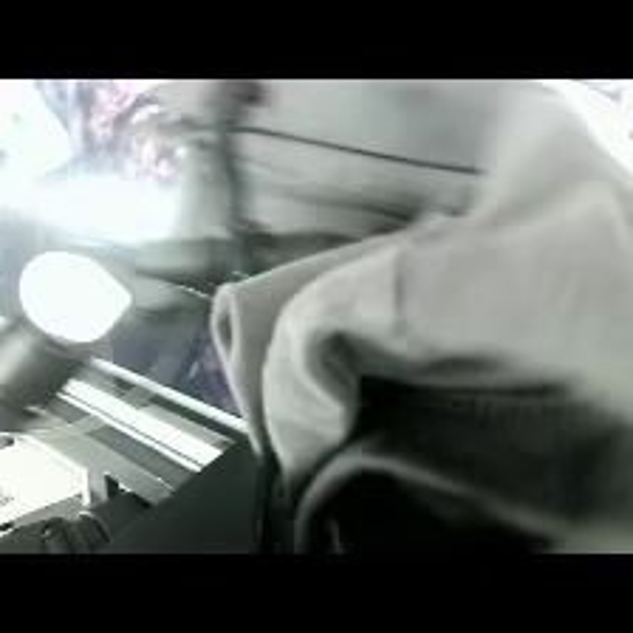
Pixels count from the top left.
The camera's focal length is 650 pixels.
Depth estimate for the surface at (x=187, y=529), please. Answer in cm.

10.4 centimetres

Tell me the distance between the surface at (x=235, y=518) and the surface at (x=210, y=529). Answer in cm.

0.7 centimetres

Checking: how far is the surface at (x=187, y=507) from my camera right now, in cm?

11.4 centimetres

